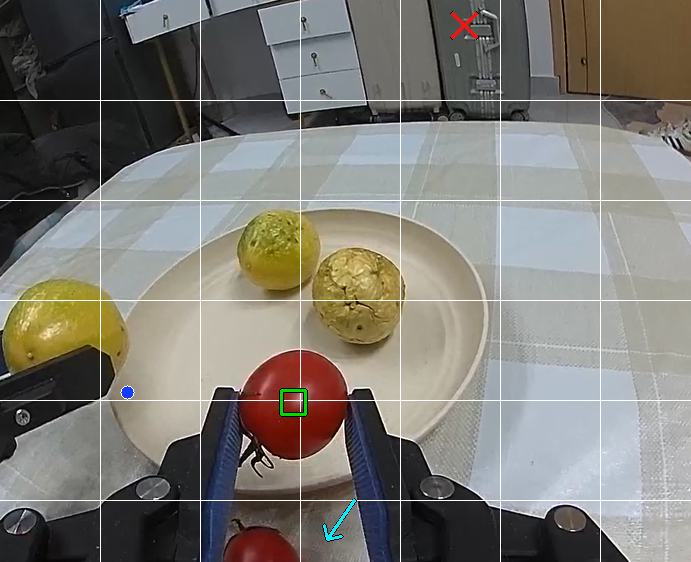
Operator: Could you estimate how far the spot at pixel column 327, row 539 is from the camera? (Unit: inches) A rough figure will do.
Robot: 6
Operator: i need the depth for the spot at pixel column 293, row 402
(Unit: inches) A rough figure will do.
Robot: 4
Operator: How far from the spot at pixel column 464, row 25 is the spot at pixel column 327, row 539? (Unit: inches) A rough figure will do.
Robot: 67
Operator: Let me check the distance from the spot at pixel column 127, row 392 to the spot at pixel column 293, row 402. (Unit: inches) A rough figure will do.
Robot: 6
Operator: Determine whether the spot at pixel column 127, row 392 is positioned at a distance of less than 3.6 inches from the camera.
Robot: nope
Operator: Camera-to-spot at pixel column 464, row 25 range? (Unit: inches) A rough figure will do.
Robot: 56
